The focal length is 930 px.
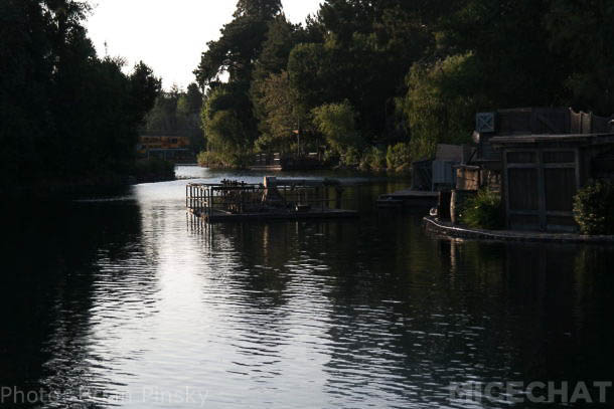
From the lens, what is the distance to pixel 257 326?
17.8m

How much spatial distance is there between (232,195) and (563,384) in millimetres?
39077

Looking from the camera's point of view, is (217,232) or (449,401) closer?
(449,401)

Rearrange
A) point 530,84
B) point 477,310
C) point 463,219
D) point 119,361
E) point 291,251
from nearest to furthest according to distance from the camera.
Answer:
1. point 119,361
2. point 477,310
3. point 291,251
4. point 463,219
5. point 530,84

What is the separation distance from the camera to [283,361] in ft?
48.9

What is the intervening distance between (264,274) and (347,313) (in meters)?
6.50

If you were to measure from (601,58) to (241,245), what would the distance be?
90.6ft

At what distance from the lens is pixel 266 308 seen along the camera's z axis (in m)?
19.8

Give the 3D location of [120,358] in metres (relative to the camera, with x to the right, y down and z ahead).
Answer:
(-3.10, 2.56, 15.38)

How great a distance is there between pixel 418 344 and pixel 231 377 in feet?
12.1

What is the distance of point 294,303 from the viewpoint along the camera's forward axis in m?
20.3

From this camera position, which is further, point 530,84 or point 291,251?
point 530,84

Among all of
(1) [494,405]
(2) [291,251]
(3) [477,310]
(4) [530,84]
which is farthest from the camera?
(4) [530,84]

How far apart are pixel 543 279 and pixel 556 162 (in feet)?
34.0

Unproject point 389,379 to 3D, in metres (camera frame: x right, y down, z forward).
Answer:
(1.21, 2.58, 13.65)

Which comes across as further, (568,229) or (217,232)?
(217,232)

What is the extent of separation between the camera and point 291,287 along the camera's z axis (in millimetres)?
22703

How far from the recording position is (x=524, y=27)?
184 feet

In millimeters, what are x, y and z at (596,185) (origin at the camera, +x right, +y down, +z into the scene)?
(9851, -651, 31531)

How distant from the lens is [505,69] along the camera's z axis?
57.5m

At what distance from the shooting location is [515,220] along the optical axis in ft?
115

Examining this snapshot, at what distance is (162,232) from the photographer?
39.9 meters

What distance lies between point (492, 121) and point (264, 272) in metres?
18.4
